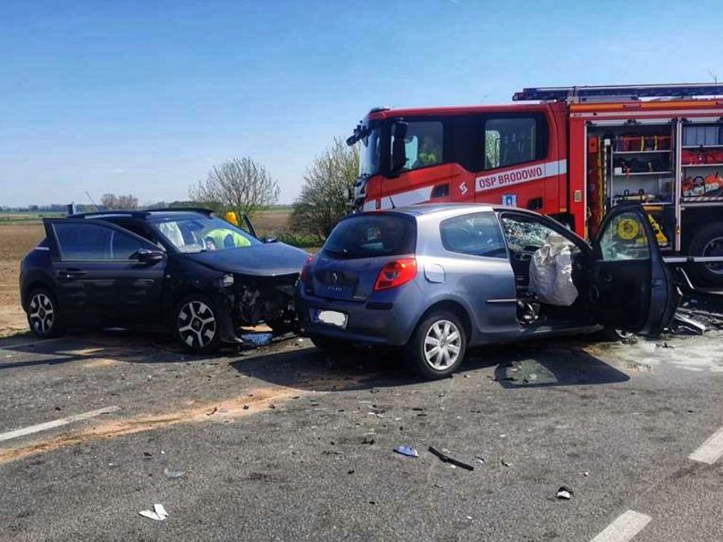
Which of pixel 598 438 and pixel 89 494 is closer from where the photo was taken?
pixel 89 494

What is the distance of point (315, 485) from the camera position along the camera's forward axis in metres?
4.25

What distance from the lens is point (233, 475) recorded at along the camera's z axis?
4.41 metres

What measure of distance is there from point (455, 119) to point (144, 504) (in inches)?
344

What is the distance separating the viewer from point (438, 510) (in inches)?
154

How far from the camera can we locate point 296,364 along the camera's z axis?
745 cm

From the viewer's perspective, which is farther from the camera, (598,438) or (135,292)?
(135,292)

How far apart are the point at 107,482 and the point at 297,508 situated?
4.05ft

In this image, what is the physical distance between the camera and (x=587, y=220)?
1161cm

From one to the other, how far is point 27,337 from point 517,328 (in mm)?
6625

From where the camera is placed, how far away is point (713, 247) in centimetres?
1232

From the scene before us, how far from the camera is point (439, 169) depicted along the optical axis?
37.9 ft

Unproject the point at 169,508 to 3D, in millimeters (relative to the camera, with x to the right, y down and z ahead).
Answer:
(-1047, 1293, 3945)

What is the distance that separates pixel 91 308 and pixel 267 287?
246cm

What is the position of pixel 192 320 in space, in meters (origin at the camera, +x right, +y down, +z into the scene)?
(-1.86, 0.54, 7.96)

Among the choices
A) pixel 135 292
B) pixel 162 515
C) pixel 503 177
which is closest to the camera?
pixel 162 515

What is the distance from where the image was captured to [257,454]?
4.78 meters

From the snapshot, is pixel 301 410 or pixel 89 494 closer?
pixel 89 494

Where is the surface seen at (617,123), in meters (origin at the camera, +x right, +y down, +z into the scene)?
(4.01, -2.32, 11.66)

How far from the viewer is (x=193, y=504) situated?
13.1 ft

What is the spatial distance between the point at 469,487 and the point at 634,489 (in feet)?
3.00

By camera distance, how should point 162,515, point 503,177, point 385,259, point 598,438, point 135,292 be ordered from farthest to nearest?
point 503,177 > point 135,292 > point 385,259 > point 598,438 > point 162,515

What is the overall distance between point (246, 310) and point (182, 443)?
2.92m
